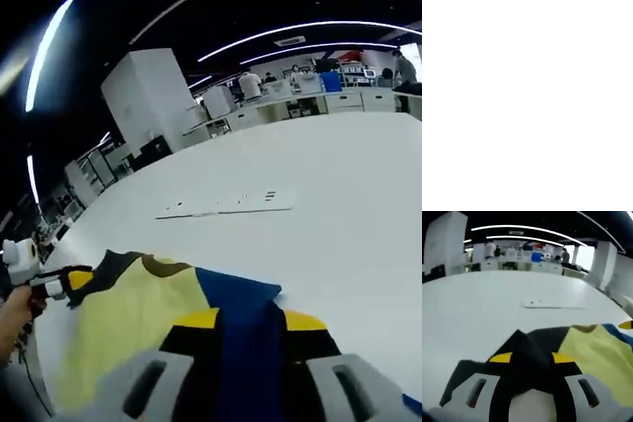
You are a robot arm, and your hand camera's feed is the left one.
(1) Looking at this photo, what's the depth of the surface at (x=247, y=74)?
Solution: 3.340m
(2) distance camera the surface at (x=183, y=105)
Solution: 2.741m
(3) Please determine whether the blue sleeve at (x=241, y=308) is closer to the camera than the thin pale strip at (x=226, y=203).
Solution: Yes
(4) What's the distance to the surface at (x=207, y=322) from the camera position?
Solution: 0.086m
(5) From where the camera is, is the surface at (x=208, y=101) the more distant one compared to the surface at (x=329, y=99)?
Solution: Yes
